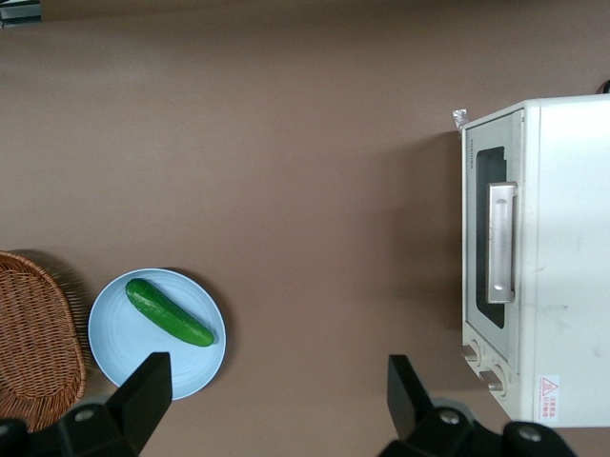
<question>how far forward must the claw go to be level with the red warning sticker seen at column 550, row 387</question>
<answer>Approximately 22.4 centimeters</answer>
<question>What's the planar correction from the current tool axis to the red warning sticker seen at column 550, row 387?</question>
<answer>Right by 27.1 centimeters, down by 14.8 centimeters</answer>
